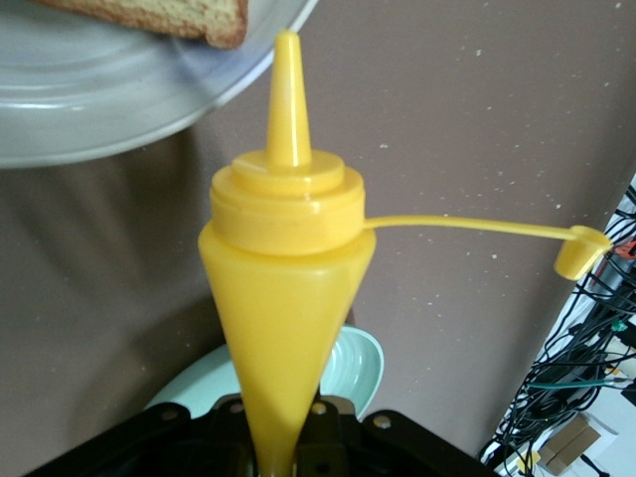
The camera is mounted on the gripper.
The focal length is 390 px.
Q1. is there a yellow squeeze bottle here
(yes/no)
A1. Yes.

